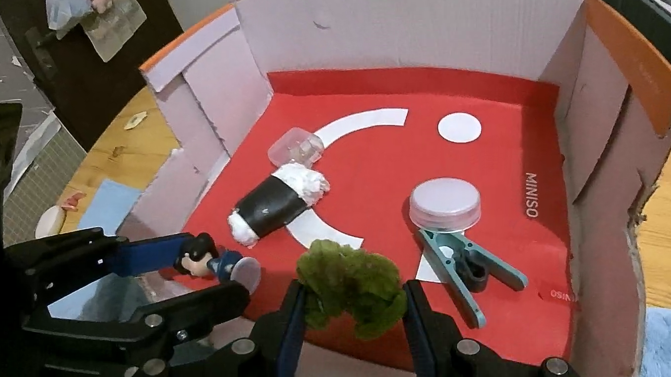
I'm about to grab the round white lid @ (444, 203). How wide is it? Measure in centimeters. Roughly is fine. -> It measures about 4 centimeters.
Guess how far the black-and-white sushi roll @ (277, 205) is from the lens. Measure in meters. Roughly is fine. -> About 0.18 meters.
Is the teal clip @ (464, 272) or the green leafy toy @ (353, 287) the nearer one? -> Going with the green leafy toy.
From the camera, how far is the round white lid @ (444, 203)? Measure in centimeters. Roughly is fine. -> 15 centimeters.
